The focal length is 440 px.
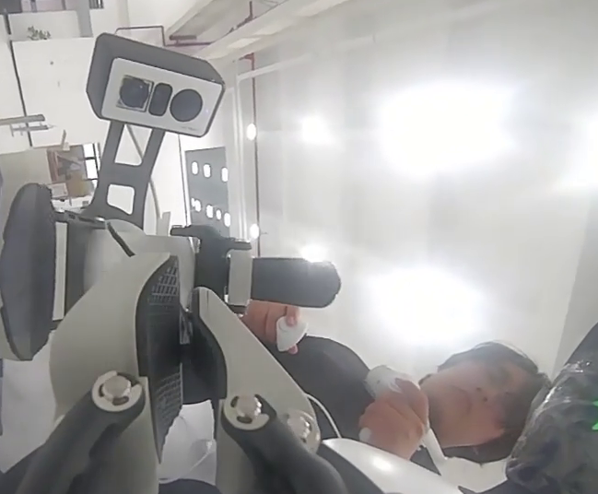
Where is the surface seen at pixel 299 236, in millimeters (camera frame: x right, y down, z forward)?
(3, -166, 7423)

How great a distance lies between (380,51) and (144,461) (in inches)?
274.36

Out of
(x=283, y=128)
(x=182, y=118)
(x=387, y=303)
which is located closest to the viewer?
(x=182, y=118)

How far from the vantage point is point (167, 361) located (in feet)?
0.37

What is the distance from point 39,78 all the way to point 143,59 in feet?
25.36

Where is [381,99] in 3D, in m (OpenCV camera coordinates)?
(1.038, -1.921, 6.459)

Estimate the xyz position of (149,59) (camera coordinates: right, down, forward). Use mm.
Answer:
(-70, -91, 210)

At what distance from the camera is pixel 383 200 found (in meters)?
6.42

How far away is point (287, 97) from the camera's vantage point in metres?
7.58

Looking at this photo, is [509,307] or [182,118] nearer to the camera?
[182,118]

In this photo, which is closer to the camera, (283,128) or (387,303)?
(387,303)

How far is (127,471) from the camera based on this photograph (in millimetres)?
79

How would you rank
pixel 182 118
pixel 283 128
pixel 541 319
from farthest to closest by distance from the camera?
pixel 283 128, pixel 541 319, pixel 182 118

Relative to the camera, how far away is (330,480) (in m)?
0.07

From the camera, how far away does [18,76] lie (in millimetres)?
6178

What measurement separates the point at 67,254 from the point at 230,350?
0.10 metres

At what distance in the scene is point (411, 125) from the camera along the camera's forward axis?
6.15 metres

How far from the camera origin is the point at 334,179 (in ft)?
22.64

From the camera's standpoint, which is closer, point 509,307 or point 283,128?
point 509,307

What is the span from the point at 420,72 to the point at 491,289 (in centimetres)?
275.7

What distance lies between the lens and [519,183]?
534.5cm

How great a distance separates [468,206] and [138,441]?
19.473ft

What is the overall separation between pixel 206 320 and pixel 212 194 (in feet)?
25.83
